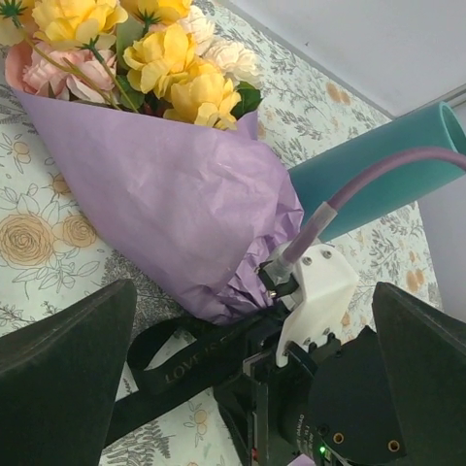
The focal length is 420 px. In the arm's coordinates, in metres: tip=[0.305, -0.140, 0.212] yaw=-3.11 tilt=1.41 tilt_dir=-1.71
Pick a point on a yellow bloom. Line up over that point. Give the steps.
Yellow bloom: at (73, 21)
Going straight down, the gripper lands at: (46, 362)
Offset right in the image ≈ -0.060 m, ignoring height (the point only appears right of the landing spot because of the viewpoint)
Offset up in the image ≈ 0.205 m
Image right, in the arm's axes = (cos(yaw), sin(yaw)) = (cos(-3.11), sin(-3.11)) = (-1.000, -0.032)
Image up, in the arm's axes = (-sin(yaw), cos(yaw)) = (0.032, -1.000)
Move = offset right · image right + offset up · image up = -0.060 · (-1.000, -0.032) + 0.205 · (0.032, -1.000) = (0.067, -0.203) m
Goal = tip + move = (0.305, -0.140) + (0.067, -0.203) = (0.372, -0.343) m
Length of the move = √(0.067² + (-0.203)²) = 0.214 m
Already lined up (within 0.02 m)? 0.214 ≥ 0.02, so no
